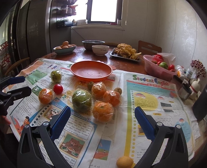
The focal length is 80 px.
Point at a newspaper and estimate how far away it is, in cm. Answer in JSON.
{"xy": [148, 90], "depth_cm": 24.3}
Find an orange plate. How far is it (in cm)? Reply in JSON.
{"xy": [91, 71], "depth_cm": 30.5}
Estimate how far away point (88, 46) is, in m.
0.548
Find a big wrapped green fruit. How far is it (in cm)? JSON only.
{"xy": [81, 100], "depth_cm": 14.7}
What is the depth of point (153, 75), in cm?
31.1
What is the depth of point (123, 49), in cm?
46.6
